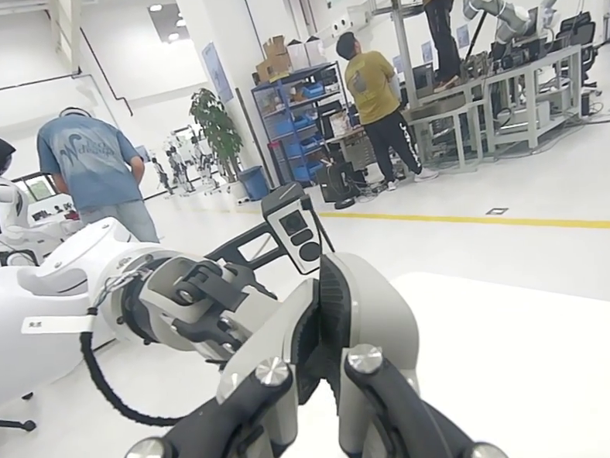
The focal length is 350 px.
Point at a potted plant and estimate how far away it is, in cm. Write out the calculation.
Pixel: (207, 110)
Edge pixels: (197, 92), (238, 167)
Apparent span = sqrt((238 - 197)^2 + (167 - 92)^2) = 85 px
True span: about 122.1 cm
Depth = focal length * true span / apparent span = 350 * 122.1 / 85 = 502.8 cm
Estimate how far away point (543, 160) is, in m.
3.210
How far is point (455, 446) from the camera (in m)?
0.072
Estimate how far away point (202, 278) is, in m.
0.176
